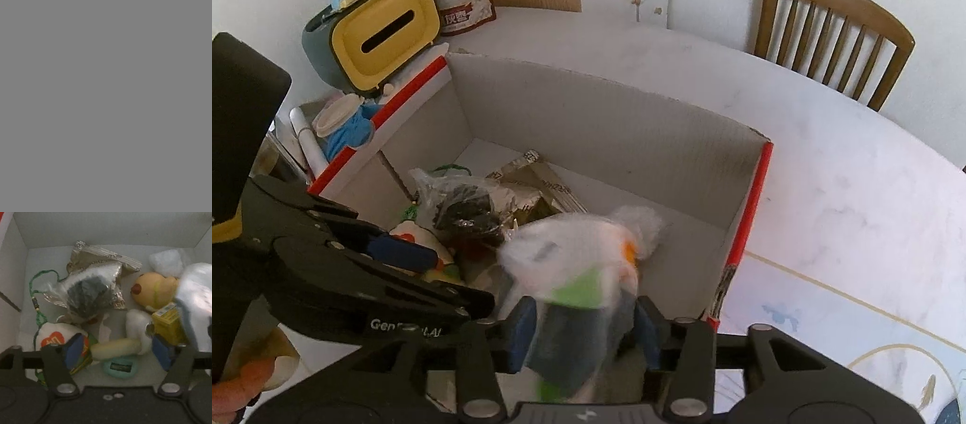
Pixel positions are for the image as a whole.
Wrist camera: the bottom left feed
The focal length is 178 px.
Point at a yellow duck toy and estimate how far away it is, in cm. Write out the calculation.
Location: (154, 288)
Opposite edges: (147, 310), (158, 273)
Size in pixels = sqrt((158 - 147)^2 + (310 - 273)^2) = 39 px
Real size: about 4.3 cm
Distance = focal length * real size / size in pixels = 178 * 4.3 / 39 = 19.6 cm
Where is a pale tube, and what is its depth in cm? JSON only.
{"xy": [116, 346], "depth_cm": 16.8}
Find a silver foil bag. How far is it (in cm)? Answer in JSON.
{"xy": [97, 279], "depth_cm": 16.6}
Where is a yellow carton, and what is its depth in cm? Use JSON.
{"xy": [167, 322], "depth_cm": 16.5}
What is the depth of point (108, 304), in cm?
17.5
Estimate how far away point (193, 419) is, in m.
0.04
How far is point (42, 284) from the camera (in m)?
0.21
